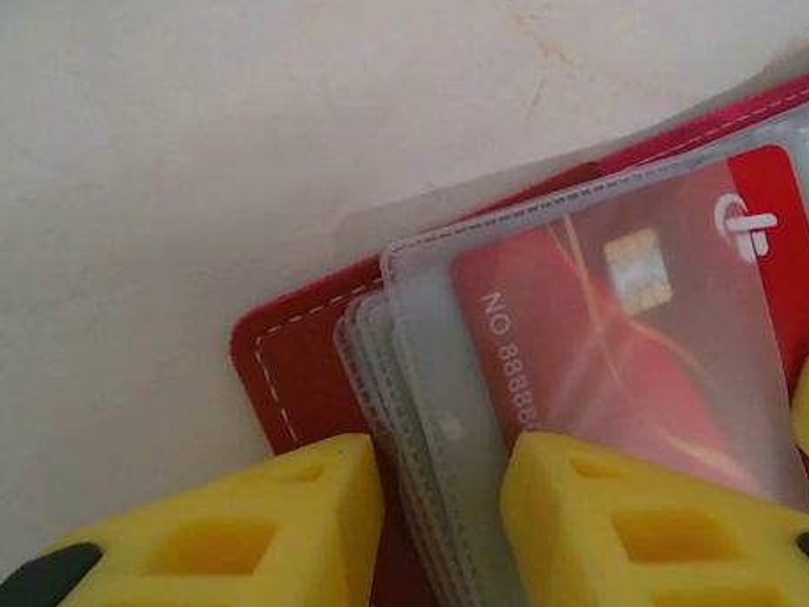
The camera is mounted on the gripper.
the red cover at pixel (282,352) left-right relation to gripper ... left
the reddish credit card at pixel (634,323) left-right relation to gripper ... right
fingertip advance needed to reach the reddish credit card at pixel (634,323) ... 0.5 in
